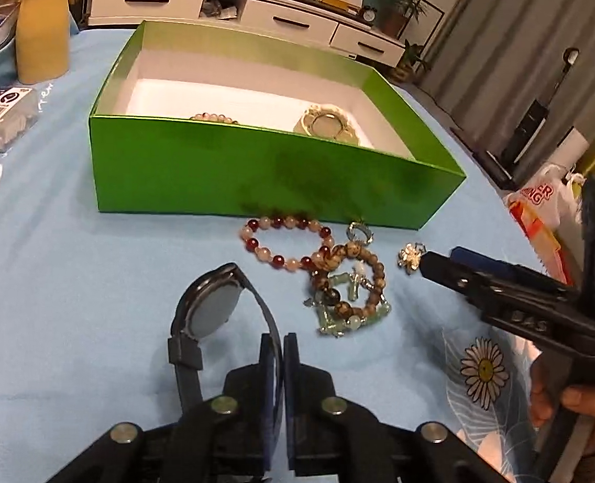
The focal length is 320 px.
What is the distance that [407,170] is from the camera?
220 millimetres

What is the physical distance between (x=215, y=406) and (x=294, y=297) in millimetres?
125

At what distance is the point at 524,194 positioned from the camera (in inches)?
40.81

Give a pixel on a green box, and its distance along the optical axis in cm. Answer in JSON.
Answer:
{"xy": [256, 175], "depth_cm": 19.2}

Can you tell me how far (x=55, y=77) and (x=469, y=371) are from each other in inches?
19.53

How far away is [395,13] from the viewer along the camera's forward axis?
6.111ft

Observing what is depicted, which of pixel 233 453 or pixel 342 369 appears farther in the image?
pixel 342 369

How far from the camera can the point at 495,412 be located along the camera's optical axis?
0.195 m

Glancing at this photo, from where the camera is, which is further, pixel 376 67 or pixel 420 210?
pixel 376 67

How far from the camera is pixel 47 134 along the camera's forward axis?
0.199 metres

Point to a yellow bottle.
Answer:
[42,28]

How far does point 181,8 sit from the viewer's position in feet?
4.213

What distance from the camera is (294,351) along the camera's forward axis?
0.349 feet

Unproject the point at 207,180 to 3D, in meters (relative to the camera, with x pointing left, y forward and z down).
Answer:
(0.053, 0.185, -0.037)

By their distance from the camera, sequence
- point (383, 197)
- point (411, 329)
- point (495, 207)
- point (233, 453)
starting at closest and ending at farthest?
point (233, 453) → point (411, 329) → point (383, 197) → point (495, 207)

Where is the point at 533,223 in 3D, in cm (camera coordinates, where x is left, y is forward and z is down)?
(-69.4, 75.7, -6.5)

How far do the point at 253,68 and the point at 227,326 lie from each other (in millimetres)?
284

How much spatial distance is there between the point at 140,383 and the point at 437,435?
0.131 metres

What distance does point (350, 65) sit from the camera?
343 millimetres

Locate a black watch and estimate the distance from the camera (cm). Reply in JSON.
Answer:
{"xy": [210, 306], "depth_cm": 12.0}
